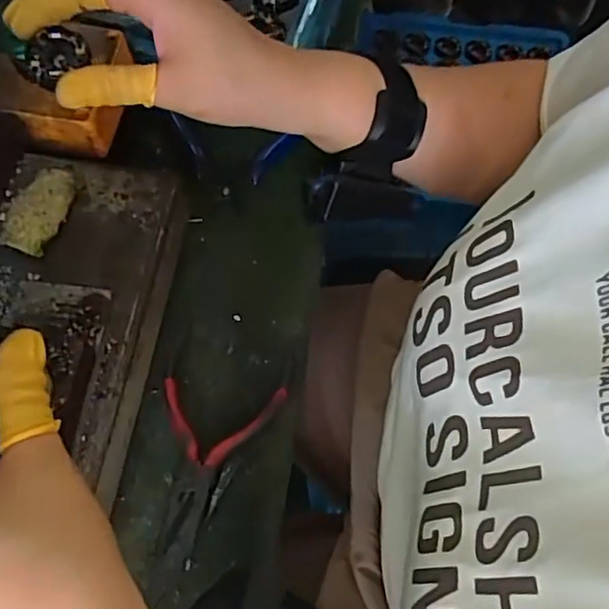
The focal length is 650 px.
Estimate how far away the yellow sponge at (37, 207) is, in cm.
35.4
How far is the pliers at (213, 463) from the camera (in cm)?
34.9
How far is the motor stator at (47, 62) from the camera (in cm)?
32.7
